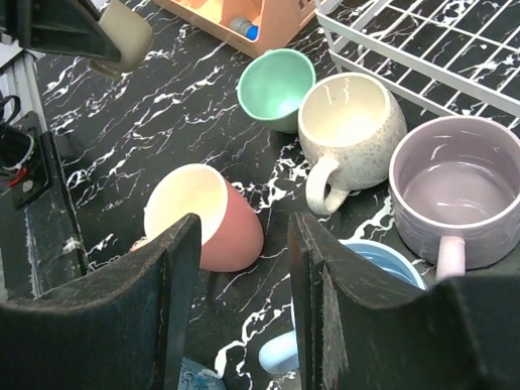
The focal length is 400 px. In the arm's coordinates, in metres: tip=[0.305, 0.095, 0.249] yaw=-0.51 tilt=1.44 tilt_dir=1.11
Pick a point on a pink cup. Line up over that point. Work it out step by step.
Pink cup: pixel (196, 188)
Where the gripper would land: (360, 327)
Offset right in the picture ≈ -0.117 m
Offset up in the picture ≈ 0.117 m
Picture right, in the arm's axes = (cos(yaw), sin(yaw)) = (cos(-0.51), sin(-0.51)) = (0.873, -0.488)
Picture up, in the arm's axes = (-sin(yaw), cos(yaw)) = (0.488, 0.873)
Move = offset right × picture right + offset up × picture up = -0.117 × (0.873, -0.488) + 0.117 × (0.488, 0.873) = (-0.045, 0.159) m
Target = tip + move = (0.305, 0.095) + (-0.045, 0.159) = (0.260, 0.254) m
Length of the move = √((-0.045)² + 0.159²) = 0.165 m
Lined up to begin with (within 0.02 m)? 0.165 ≥ 0.02, so no
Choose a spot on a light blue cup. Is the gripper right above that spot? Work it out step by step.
Light blue cup: pixel (278, 355)
Where the gripper would land: (360, 327)
Offset right in the picture ≈ -0.046 m
Offset up in the picture ≈ -0.026 m
Picture right, in the arm's axes = (cos(yaw), sin(yaw)) = (cos(-0.51), sin(-0.51)) = (0.873, -0.488)
Picture up, in the arm's axes = (-sin(yaw), cos(yaw)) = (0.488, 0.873)
Move = offset right × picture right + offset up × picture up = -0.046 × (0.873, -0.488) + (-0.026) × (0.488, 0.873) = (-0.053, 0.000) m
Target = tip + move = (0.305, 0.095) + (-0.053, 0.000) = (0.252, 0.095) m
Length of the move = √((-0.053)² + 0.000²) = 0.053 m
Lined up (within 0.02 m)? 0.053 ≥ 0.02, so no
